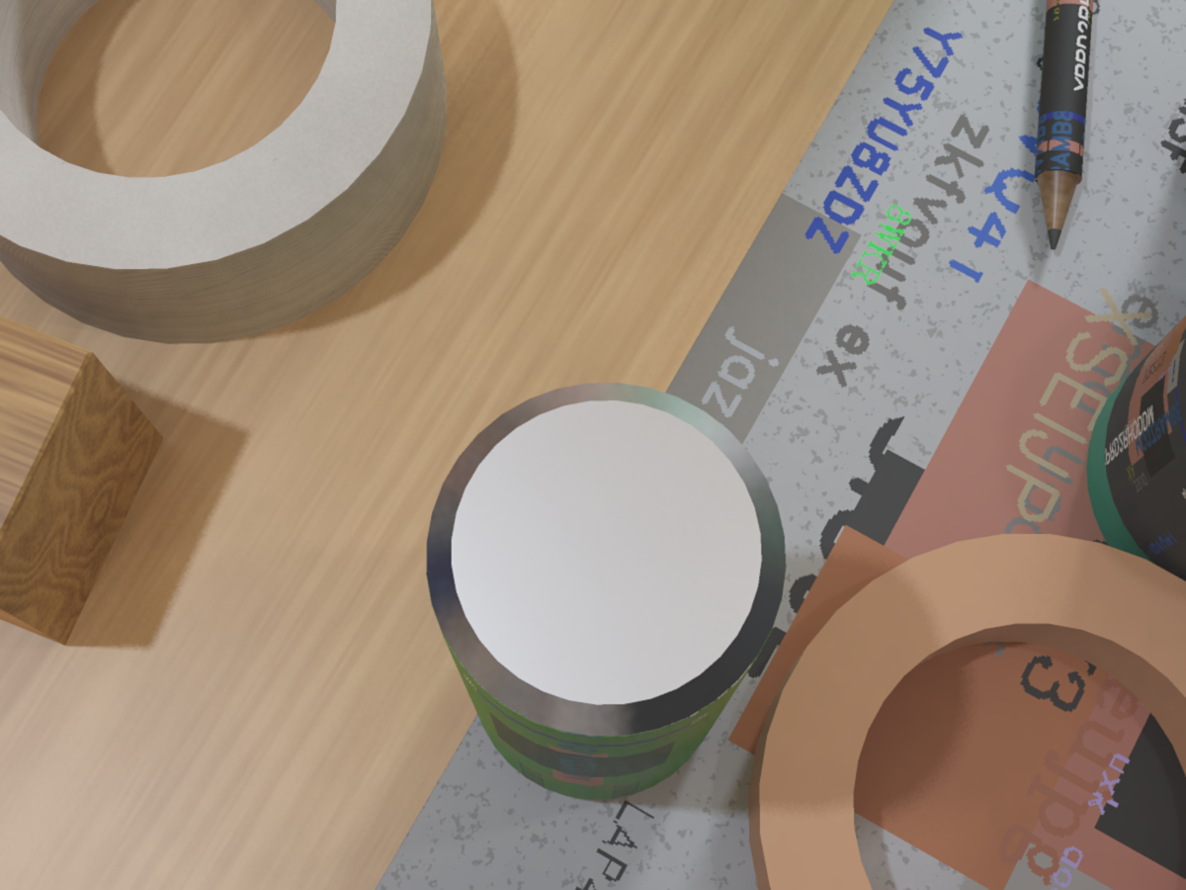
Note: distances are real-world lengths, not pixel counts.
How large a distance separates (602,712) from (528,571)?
23 mm

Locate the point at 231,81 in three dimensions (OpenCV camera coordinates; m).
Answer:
(-0.085, -0.085, 0.430)

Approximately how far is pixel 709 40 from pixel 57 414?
0.594ft

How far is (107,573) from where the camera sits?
400 millimetres

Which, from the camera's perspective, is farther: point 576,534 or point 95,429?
point 95,429

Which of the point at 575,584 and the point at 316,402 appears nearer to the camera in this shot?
the point at 575,584

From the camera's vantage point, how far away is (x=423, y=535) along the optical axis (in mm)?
403

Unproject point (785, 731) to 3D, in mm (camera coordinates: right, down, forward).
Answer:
(39, 58, 369)

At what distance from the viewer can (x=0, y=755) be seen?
39.0cm

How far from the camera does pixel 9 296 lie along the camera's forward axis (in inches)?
16.39

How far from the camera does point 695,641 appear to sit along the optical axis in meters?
0.26

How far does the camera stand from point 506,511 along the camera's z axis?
0.27 m

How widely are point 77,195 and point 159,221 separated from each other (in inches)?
0.70

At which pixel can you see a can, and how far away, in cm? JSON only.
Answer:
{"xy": [604, 581], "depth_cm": 26.4}

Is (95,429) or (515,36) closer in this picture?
(95,429)

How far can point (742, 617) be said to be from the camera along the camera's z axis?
0.26 metres

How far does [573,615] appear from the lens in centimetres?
26.3

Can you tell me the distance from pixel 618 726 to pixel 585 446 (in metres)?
0.04
